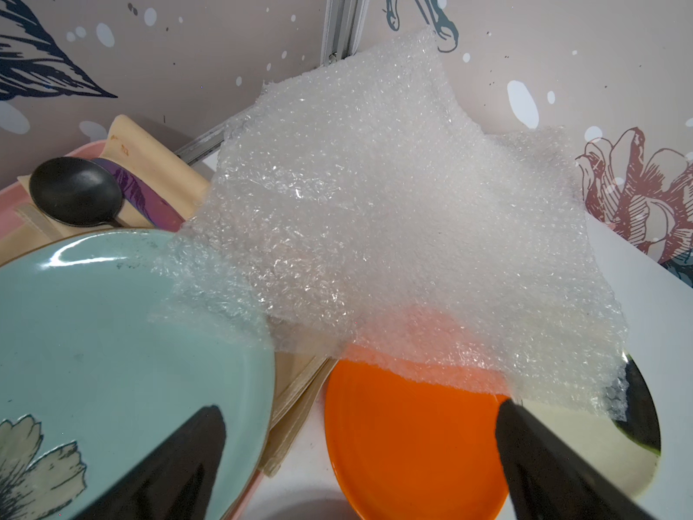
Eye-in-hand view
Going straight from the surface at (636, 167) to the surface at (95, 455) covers 22.5 inches.
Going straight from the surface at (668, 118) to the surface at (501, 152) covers 6.5 inches.
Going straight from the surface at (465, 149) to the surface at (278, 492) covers 14.4 inches.
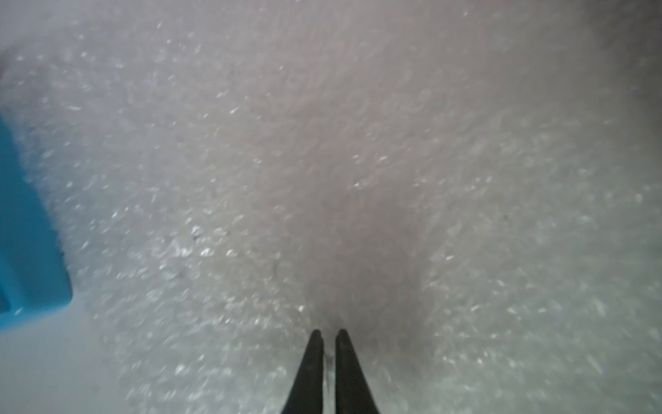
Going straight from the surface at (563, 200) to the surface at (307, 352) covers 4.5 inches.
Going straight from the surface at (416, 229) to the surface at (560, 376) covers 3.0 inches.
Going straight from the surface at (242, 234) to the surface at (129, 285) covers 2.5 inches.
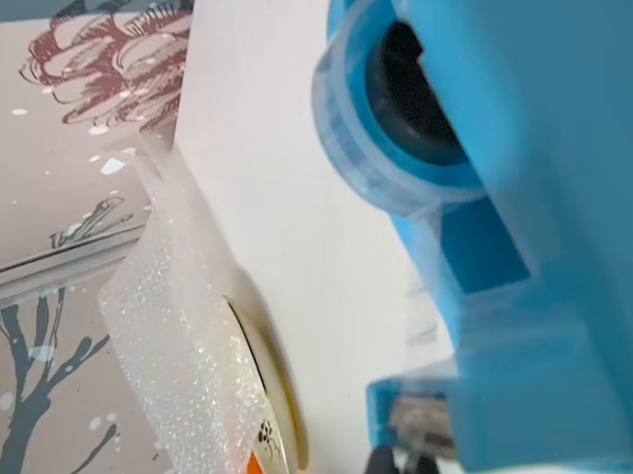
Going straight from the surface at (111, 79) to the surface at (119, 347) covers 13.5 inches.
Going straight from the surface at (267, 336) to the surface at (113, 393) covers 20.9 inches.
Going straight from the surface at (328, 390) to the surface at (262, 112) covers 6.1 inches.
